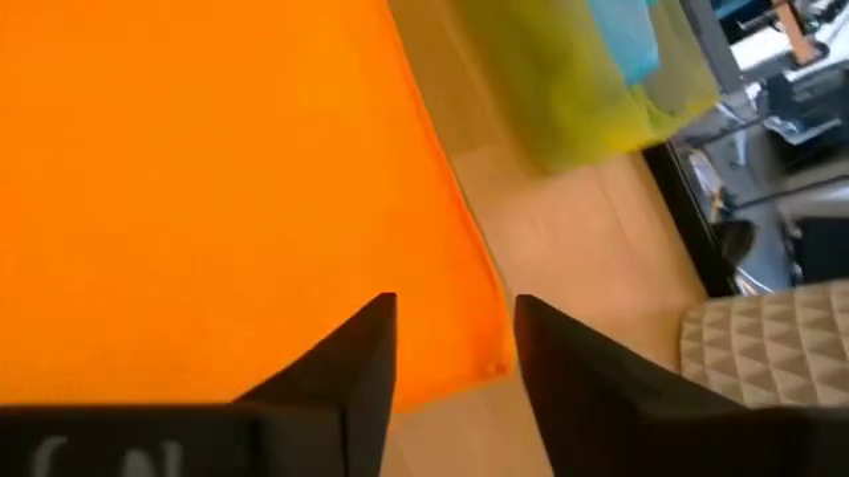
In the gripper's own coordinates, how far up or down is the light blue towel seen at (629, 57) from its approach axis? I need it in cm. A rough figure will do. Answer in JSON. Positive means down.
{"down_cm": -7}

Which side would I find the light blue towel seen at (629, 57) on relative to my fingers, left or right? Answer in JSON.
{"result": "right"}

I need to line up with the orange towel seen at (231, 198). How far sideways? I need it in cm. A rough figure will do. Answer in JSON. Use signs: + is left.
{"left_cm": 7}

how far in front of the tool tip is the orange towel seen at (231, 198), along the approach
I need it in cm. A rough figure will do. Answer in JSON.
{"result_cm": 4}

